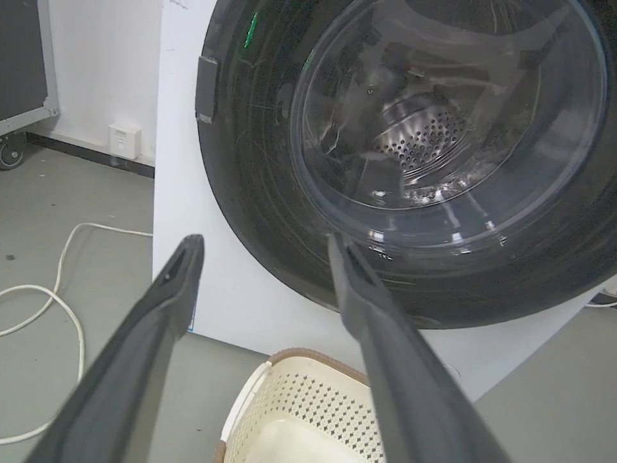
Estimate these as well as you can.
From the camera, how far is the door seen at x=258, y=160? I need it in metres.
The camera is 0.36m from the door seen at x=258, y=160.
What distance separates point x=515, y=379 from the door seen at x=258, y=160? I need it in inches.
That's roughly 31in.
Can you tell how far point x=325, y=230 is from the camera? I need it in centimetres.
Roughly 41cm.
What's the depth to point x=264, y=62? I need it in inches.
Roughly 12in from the viewpoint.
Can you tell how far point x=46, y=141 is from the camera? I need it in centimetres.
The camera is 99cm from point x=46, y=141.
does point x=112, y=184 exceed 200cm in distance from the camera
no
